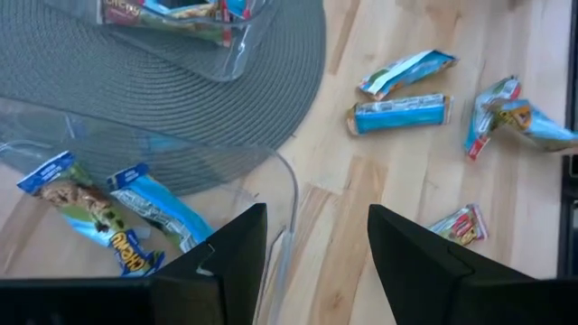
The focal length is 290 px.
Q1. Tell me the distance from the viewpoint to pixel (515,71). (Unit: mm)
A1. 393 millimetres

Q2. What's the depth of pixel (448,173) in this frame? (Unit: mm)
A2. 336 millimetres

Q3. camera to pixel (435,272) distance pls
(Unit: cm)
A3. 6.4 centimetres

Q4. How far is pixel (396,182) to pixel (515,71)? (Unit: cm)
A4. 25.2 centimetres

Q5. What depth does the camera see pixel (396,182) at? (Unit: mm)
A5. 318 millimetres

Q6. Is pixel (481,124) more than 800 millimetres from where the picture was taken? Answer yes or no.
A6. No

